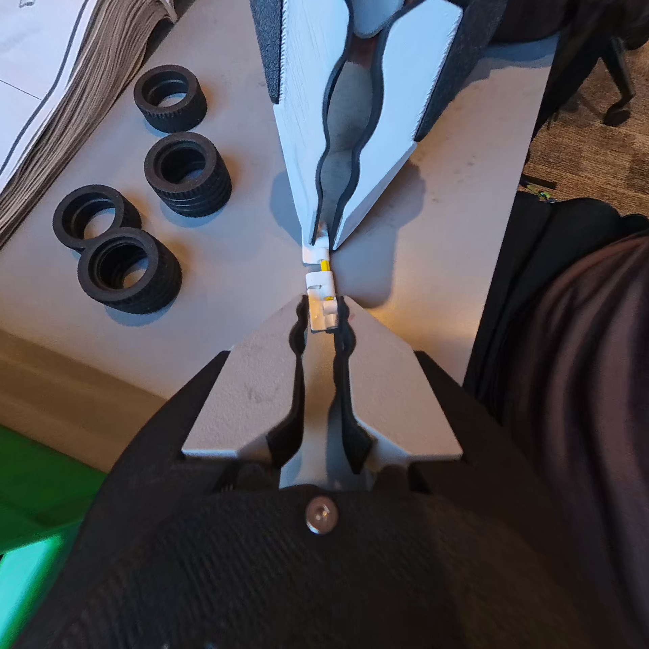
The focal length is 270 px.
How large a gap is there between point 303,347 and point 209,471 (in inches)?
2.74

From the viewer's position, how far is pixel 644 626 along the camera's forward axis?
0.142 meters

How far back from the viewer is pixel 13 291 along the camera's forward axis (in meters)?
0.161

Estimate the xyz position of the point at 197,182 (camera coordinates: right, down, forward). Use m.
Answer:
(-0.070, -0.078, 0.149)

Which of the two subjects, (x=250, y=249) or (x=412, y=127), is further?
(x=250, y=249)

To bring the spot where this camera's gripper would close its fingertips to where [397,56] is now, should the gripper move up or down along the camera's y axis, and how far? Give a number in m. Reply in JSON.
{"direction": "up", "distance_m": 0.088}

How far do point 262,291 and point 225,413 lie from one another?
3.77 inches

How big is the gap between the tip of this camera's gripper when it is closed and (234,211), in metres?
0.081

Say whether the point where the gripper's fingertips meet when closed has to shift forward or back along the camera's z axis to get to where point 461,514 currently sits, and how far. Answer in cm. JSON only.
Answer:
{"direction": "back", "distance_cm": 10.2}

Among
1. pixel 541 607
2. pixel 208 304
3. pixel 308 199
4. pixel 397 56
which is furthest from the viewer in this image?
pixel 208 304

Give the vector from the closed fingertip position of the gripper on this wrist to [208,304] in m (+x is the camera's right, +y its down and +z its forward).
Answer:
(-0.067, 0.004, 0.004)

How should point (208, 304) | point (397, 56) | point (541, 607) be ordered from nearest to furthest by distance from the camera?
point (541, 607), point (397, 56), point (208, 304)

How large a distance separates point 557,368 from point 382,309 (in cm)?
13.6

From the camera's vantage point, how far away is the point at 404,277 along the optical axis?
15.8 centimetres

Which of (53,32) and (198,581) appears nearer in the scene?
(198,581)

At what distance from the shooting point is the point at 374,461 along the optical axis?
70mm

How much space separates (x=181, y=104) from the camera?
6.81 inches

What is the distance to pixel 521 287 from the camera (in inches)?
10.00

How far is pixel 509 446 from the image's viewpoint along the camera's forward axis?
6.5 cm

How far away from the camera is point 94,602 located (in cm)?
4.0

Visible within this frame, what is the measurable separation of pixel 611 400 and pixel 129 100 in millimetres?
364

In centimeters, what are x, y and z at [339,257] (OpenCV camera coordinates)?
(0.9, -4.0, 16.2)

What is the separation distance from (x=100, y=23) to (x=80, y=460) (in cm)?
25.8

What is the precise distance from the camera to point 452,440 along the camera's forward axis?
0.218ft

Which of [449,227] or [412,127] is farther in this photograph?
[449,227]

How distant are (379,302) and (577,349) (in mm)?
142

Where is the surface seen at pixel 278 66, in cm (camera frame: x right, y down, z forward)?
(-1.8, -10.1, 10.7)
